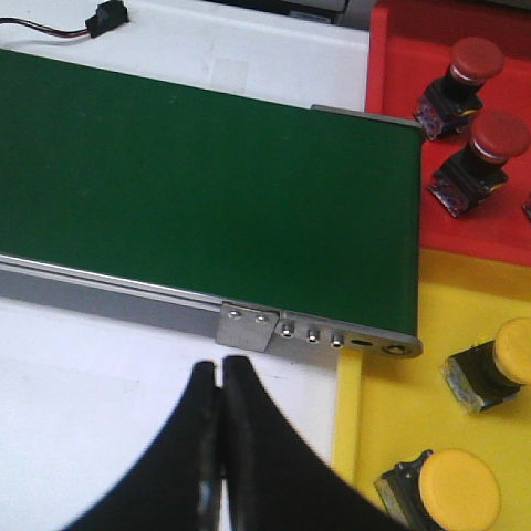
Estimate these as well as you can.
Q: How far from the tips of my gripper is the yellow tray at column 386, row 410?
A: 0.259 meters
Q: How far from the tips of my gripper is the red tray at column 396, row 66?
A: 0.448 meters
